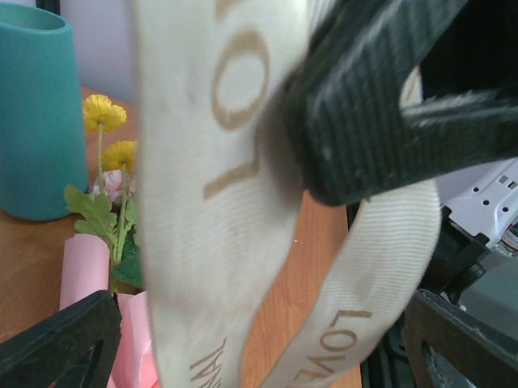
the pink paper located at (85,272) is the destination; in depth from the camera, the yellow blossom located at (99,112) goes closer
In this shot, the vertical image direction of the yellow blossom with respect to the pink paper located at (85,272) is up.
